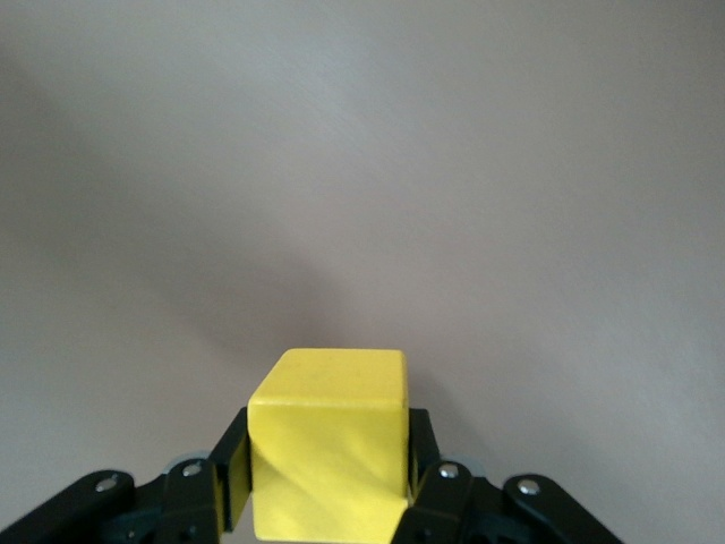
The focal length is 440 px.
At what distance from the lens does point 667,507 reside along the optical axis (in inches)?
8.86

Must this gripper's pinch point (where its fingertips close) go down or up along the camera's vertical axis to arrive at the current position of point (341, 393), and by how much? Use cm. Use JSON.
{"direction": "up", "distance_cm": 2.4}

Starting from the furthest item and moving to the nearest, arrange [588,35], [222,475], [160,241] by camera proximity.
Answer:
1. [160,241]
2. [588,35]
3. [222,475]

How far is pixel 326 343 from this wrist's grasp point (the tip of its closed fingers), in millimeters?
77

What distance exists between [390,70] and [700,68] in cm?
14.7

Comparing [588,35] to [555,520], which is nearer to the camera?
[555,520]

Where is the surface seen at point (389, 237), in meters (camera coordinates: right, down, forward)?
(0.012, -0.019, 0.228)

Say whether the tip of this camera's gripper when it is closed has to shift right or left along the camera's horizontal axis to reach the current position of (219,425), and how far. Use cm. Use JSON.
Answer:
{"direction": "left", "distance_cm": 7.2}

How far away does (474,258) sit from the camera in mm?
224

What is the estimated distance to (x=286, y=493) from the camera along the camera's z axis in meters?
0.131

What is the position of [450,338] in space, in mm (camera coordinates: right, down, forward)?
(44, 34, 229)

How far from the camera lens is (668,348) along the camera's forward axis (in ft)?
0.716

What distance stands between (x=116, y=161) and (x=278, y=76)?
0.334ft

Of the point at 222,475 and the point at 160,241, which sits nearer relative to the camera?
the point at 222,475

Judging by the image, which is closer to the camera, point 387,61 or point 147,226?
point 387,61

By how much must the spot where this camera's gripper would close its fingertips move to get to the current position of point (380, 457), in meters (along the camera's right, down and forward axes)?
(0.015, -0.006, -0.036)

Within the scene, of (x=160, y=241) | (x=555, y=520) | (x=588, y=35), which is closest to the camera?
(x=555, y=520)

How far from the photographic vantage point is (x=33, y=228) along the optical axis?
0.817 ft

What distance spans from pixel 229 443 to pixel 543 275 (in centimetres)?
16.7

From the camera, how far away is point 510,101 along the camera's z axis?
216 mm

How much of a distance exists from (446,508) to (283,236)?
0.543ft

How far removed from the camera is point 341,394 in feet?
0.426

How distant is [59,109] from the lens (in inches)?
9.48

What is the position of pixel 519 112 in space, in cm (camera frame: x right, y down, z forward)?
(7.6, -8.0, 21.6)

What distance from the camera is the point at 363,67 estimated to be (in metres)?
0.222

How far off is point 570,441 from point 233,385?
18.3 cm

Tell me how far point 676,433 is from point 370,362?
0.579ft
